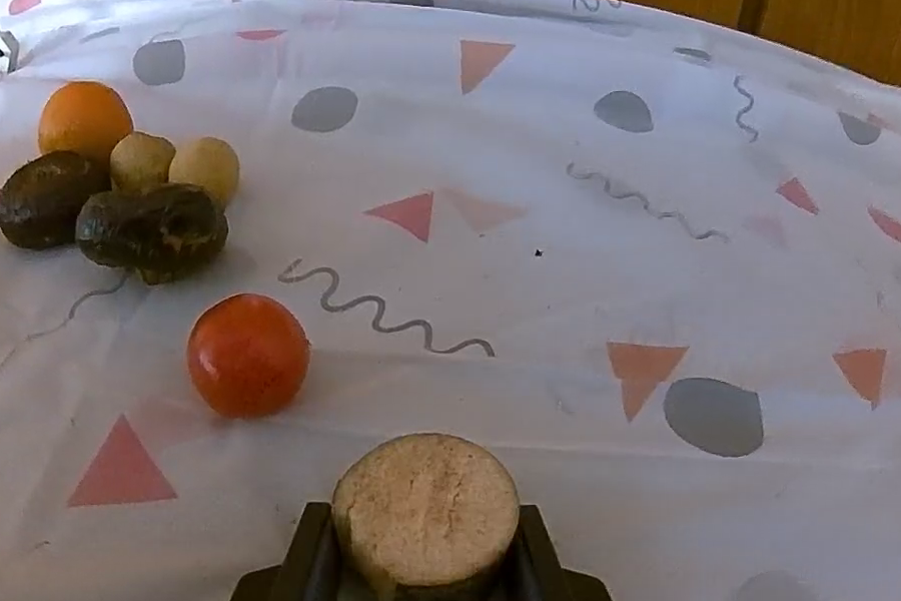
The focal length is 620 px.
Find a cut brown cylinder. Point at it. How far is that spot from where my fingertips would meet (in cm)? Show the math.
Where the fingertips would meet: pixel (425, 525), depth ≈ 12.9 cm
Cut brown cylinder: pixel (426, 528), depth ≈ 10.1 cm
Ahead = object depth - fingertip depth = 10.1 - 12.9 = -2.8 cm
Right of the fingertips ≈ 0.0 cm
Down from the fingertips ≈ -0.7 cm
Distance = sqrt(ahead^2 + right^2 + down^2) = sqrt((-2.8)^2 + 0.0^2 + (-0.7)^2) = 2.9 cm
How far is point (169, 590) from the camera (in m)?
0.109
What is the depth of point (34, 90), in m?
0.254
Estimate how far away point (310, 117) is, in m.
0.247
